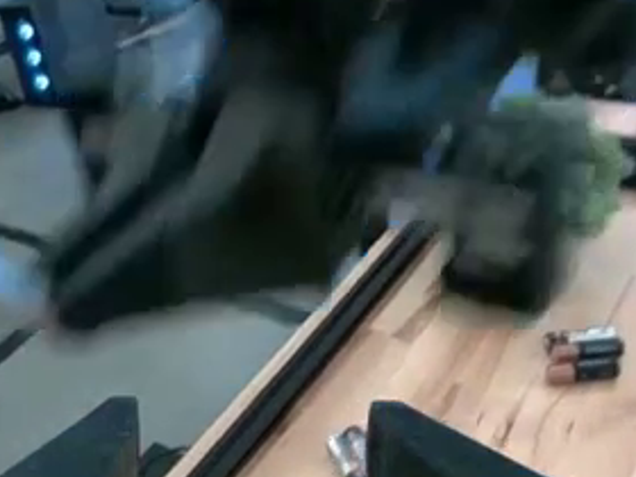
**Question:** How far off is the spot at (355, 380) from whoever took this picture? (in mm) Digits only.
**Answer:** 591

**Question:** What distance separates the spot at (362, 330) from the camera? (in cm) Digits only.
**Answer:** 64.2

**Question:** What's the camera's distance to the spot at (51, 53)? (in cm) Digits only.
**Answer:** 337.2

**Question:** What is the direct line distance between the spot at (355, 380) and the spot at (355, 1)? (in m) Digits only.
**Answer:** 0.421

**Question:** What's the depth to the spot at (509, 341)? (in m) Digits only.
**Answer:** 0.615

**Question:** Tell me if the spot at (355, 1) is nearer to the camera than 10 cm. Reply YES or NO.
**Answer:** NO.

